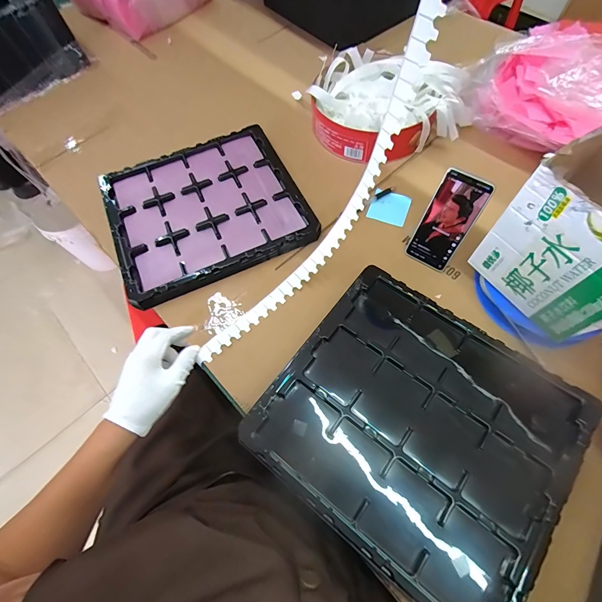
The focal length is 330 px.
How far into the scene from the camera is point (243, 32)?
1163 mm

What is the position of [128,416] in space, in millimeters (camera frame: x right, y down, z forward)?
(-195, 130, 378)

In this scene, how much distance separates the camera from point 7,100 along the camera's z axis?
840mm

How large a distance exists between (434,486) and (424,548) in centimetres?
6.7

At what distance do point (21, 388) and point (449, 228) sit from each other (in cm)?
168.2

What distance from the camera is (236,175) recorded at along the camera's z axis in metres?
0.715

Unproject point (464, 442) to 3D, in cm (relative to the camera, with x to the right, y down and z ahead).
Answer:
(21.7, 18.8, 44.3)

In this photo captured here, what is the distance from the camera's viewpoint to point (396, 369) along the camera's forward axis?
1.611ft

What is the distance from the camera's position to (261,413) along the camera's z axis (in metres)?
0.466

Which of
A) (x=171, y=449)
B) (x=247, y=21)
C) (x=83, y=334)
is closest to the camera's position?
(x=171, y=449)

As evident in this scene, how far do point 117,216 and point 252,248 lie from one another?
0.942 feet

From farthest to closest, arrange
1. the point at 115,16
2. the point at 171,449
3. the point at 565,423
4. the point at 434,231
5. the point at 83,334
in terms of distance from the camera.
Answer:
1. the point at 83,334
2. the point at 115,16
3. the point at 434,231
4. the point at 171,449
5. the point at 565,423

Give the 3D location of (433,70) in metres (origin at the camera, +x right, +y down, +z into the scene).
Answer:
(0.289, -0.502, 0.727)

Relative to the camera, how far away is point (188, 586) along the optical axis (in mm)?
265

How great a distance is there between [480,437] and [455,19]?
978 millimetres

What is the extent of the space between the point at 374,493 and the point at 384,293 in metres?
0.284

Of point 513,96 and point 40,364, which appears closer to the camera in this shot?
point 513,96

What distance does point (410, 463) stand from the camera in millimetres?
432

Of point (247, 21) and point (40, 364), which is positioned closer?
point (247, 21)

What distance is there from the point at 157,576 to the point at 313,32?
161.6cm

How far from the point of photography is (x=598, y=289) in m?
0.409

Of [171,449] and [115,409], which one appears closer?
[115,409]

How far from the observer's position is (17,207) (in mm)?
1594
